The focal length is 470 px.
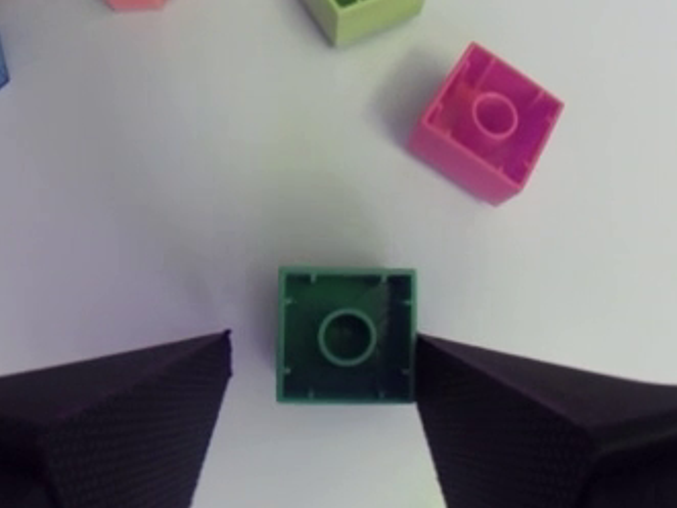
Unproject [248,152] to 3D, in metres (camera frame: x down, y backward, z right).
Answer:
(-0.029, -0.130, -0.026)

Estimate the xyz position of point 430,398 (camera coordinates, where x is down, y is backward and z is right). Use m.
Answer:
(0.031, -0.095, 0.020)

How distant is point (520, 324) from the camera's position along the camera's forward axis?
12.8 cm

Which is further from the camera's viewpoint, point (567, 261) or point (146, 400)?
point (567, 261)

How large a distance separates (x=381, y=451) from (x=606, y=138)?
4.84 inches

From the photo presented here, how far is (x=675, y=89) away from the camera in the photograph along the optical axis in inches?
5.54

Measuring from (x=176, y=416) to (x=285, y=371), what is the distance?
0.034 metres

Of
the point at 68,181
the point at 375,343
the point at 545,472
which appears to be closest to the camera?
the point at 545,472

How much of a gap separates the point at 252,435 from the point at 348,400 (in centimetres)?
3.6

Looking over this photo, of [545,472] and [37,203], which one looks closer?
[545,472]

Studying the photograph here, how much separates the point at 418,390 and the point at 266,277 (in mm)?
51

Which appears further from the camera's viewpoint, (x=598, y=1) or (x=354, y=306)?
(x=598, y=1)

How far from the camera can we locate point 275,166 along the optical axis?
13.0 centimetres

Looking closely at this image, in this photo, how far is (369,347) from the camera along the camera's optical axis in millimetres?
105

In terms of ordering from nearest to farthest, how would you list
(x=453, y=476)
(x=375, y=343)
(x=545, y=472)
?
(x=545, y=472), (x=453, y=476), (x=375, y=343)

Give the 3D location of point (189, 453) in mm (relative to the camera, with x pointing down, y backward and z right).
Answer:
(39, -82, -29)

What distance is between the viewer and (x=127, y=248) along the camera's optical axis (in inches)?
4.95

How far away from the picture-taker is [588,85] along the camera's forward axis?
13.8 centimetres

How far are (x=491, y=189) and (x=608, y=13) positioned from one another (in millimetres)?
105

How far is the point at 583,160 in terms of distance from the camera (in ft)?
0.442

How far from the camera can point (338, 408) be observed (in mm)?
123

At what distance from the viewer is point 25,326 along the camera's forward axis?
121 mm

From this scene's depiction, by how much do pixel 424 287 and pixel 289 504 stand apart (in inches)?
2.88
